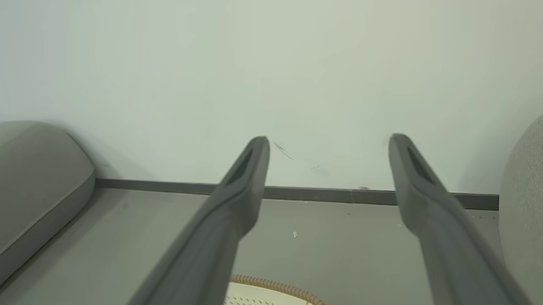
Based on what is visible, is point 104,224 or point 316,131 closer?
point 316,131

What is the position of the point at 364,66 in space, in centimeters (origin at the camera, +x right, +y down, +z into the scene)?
(16.5, -15.2, 51.0)

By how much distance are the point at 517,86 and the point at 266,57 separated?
0.435 m

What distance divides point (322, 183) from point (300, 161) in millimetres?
81

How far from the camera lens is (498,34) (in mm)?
388

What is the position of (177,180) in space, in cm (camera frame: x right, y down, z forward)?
(-28.5, 8.4, 99.7)

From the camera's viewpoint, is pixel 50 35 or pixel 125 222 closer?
pixel 50 35

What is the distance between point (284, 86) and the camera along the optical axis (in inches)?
24.09

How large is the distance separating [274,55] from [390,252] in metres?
0.457

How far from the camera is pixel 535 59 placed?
38.5 cm

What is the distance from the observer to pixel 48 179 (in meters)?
0.978

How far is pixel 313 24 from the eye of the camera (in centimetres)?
50.2

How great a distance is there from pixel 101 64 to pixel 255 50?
450 mm

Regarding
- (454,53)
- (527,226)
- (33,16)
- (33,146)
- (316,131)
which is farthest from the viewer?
(33,146)

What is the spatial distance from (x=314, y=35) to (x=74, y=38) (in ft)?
2.037

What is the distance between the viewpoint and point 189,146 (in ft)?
2.839

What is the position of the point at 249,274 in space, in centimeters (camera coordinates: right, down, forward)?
(-4.4, 26.5, 68.9)

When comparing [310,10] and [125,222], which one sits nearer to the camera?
[310,10]

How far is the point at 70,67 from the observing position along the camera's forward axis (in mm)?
863

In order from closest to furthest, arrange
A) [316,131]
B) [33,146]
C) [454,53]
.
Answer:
[454,53] → [316,131] → [33,146]

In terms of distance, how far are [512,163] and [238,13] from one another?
0.507m

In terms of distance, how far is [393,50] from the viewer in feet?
1.546

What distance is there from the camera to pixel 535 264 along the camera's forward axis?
0.272 metres
